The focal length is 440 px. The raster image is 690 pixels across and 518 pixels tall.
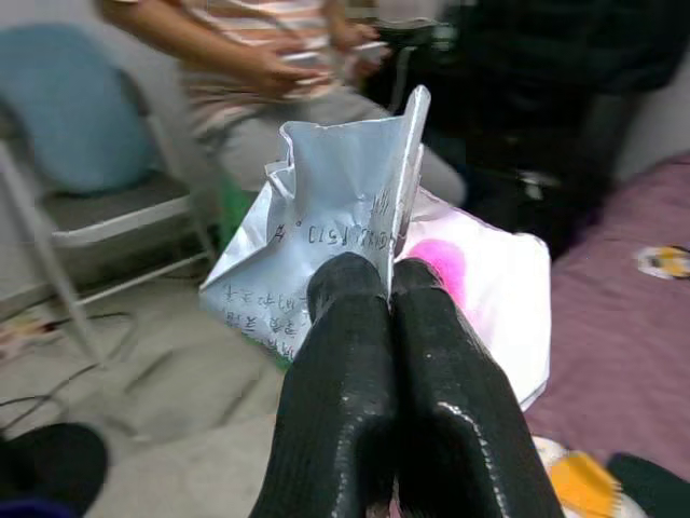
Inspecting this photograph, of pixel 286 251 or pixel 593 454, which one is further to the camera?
pixel 593 454

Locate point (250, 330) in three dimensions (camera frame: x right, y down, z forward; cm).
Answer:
(-2.7, 2.2, 12.9)

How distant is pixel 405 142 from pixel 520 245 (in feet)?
0.204

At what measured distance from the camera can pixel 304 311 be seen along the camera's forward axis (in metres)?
0.129

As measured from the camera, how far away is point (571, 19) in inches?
36.06

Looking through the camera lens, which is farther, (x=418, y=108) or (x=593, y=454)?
(x=593, y=454)

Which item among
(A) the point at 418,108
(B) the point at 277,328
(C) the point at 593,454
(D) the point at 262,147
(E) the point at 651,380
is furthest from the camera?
(D) the point at 262,147

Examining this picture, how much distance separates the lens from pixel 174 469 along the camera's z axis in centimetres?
94.0

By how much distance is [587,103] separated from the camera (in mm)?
958

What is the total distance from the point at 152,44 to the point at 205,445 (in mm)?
841

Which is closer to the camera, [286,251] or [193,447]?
[286,251]

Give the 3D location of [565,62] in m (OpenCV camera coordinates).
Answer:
(0.476, -0.414, 0.941)

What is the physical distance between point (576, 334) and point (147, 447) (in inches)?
35.65

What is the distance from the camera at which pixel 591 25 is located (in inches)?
35.26

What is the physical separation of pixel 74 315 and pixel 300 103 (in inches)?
31.95

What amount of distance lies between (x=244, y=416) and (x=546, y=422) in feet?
2.461

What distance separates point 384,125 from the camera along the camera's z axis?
11.6cm

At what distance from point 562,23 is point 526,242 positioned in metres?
1.003

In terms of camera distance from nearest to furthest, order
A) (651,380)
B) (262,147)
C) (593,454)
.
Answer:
(593,454)
(651,380)
(262,147)

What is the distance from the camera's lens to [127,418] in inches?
41.22

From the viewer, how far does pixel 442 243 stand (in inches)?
5.68

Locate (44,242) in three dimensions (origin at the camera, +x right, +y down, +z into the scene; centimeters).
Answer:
(-76.8, -3.4, 113.3)

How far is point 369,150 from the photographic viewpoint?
4.75 inches
